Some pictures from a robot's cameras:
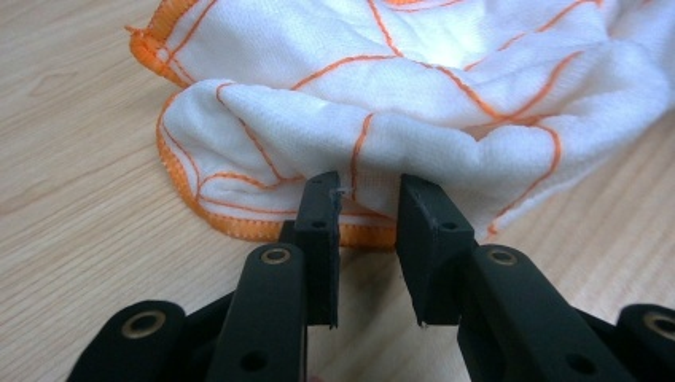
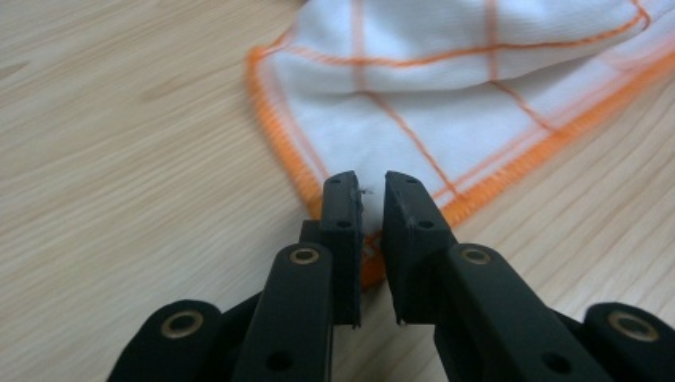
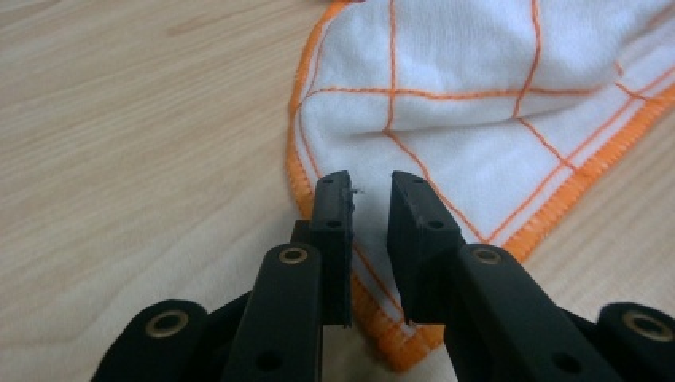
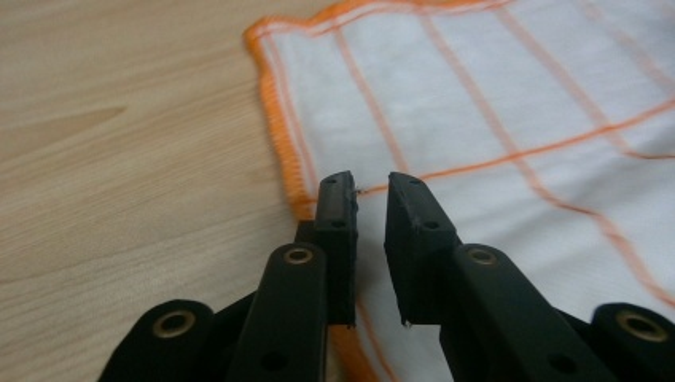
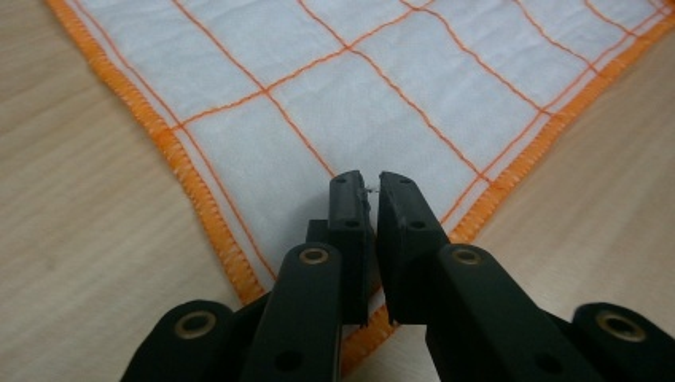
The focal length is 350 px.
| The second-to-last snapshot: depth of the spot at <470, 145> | 14 centimeters. |
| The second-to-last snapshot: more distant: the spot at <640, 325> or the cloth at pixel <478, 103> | The cloth at pixel <478, 103>. |
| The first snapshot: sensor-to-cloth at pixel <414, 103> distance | 9 centimeters. |
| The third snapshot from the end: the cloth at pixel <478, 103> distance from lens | 12 centimeters. |
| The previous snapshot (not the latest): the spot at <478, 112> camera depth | 15 centimeters. |
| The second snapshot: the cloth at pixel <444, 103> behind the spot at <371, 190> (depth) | 2 centimeters. |
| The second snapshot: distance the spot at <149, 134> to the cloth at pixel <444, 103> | 11 centimeters. |
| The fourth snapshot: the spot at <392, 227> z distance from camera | 9 centimeters. |
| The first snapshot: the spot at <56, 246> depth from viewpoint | 12 centimeters. |
